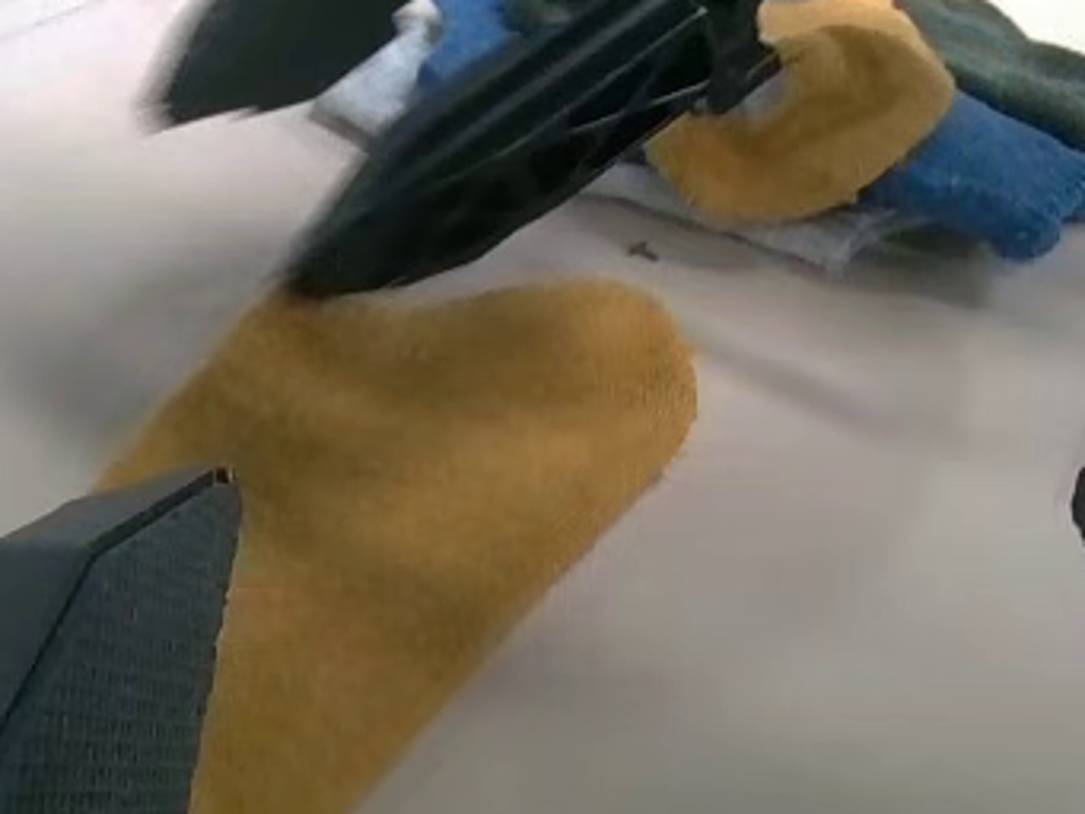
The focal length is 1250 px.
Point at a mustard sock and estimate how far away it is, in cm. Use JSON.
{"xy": [867, 93], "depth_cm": 26.9}
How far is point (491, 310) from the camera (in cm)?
23.6
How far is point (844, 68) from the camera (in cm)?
27.0
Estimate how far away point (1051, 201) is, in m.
0.276
